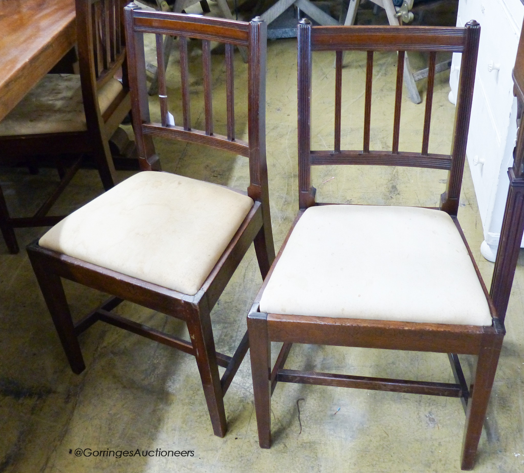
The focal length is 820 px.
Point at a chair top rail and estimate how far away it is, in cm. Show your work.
Location: (388, 38)
Edge pixels: (311, 38), (464, 38)
Size in the image = 464 - 311 = 153 px
Physical size ≈ 34.6 cm
Distance from the camera = focal length · physical size / size in the image = 820 · 34.6 / 153 = 185.4 cm
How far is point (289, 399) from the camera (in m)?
2.112
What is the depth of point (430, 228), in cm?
186.9
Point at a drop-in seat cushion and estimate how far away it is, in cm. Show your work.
Location: (376, 267)
Edge pixels: (277, 263), (475, 274)
Size in the image = √((475 - 277)² + (274 - 263)²) = 198 px
Physical size ≈ 42.7 cm
Distance from the camera = focal length · physical size / size in the image = 820 · 42.7 / 198 = 176.8 cm
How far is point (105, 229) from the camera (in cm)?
190.7
